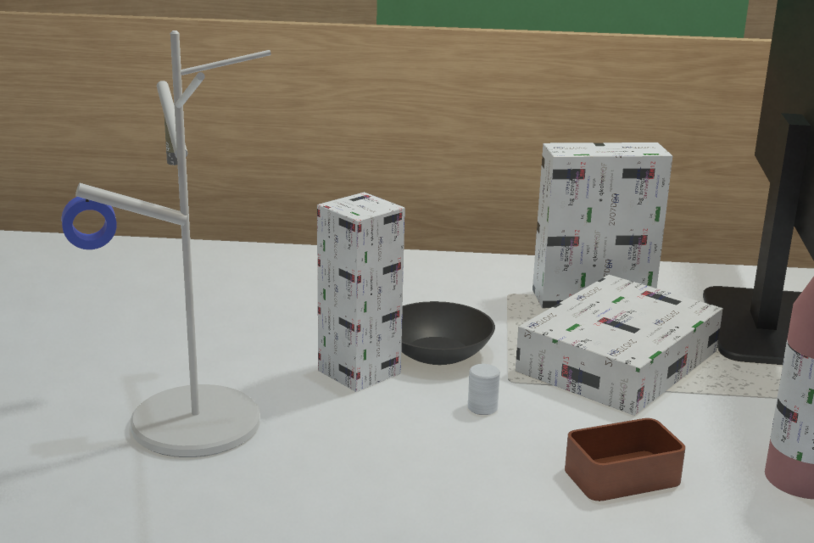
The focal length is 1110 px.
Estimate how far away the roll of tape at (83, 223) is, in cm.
103.1
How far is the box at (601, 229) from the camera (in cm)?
148.3
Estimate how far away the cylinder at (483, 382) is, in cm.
122.1
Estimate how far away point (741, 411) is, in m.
1.26
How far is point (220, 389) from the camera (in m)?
1.25
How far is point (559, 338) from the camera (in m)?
1.28
